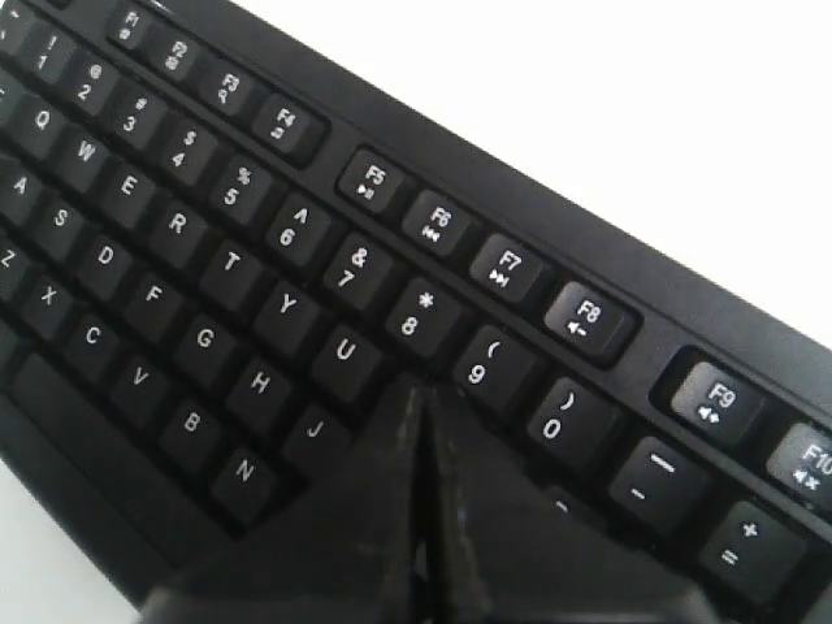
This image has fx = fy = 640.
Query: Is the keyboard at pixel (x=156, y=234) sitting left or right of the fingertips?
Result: left
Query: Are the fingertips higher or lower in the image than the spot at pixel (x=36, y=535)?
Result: higher
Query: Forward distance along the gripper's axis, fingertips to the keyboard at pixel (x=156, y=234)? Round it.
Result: 6 cm
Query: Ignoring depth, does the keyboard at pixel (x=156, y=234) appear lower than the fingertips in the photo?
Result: no
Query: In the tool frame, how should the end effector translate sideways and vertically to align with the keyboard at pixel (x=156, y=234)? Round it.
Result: left 7 cm / up 3 cm
